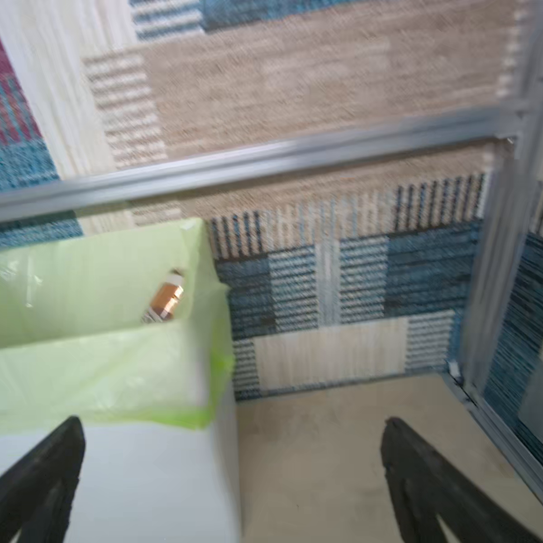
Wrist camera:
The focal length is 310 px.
**Question:** Question for the scene: gripper goes 0.2 m ahead in its facing direction — is the pale green bag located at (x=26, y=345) still beyond it?
[A] No
[B] Yes
**Answer:** A

**Question:** Tell me whether the pale green bag sits left of the fingers.
[A] No
[B] Yes
**Answer:** B

